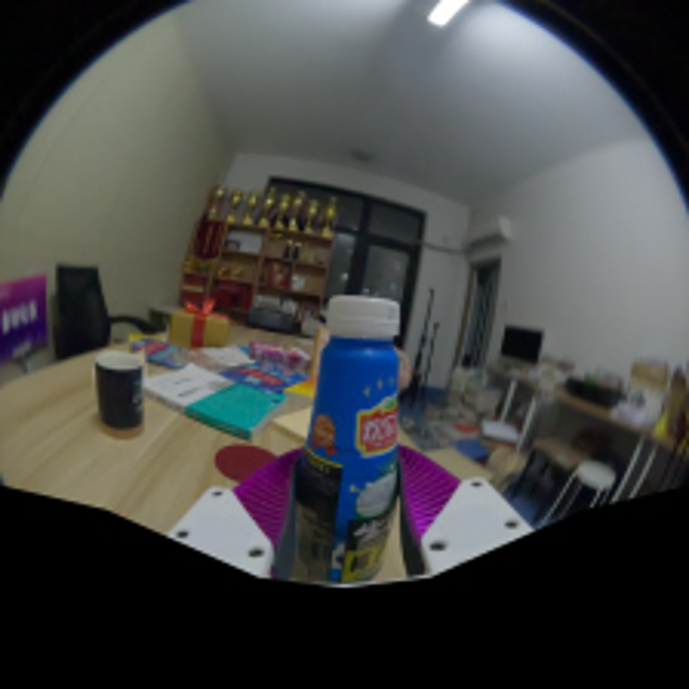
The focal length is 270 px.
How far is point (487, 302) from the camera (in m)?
3.449
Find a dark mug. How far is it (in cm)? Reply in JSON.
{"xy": [118, 373], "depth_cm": 23.9}
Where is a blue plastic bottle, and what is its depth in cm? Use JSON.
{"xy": [346, 478], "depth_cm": 9.9}
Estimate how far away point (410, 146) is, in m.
2.453
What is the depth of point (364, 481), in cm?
10.0
